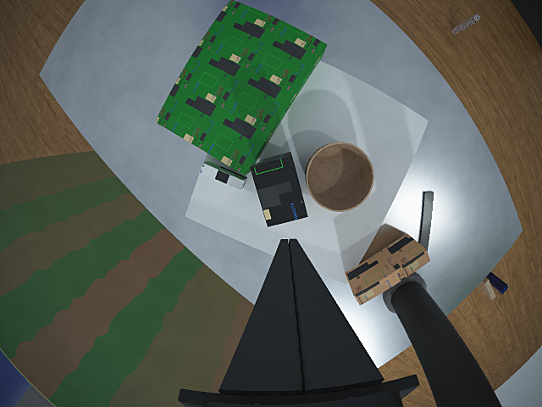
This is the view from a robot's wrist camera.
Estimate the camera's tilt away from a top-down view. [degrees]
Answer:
approx. 14 deg
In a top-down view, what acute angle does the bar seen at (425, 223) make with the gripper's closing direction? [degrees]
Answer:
approx. 87 deg
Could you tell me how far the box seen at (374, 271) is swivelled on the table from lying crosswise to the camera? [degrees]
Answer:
approx. 34 deg
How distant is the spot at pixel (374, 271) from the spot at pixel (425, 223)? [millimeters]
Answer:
approx. 133 millimetres
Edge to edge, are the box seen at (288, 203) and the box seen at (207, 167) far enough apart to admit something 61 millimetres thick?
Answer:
no
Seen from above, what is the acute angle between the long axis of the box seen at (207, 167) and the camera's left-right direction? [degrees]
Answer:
approx. 23 deg
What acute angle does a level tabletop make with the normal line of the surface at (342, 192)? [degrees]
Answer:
approx. 89 deg
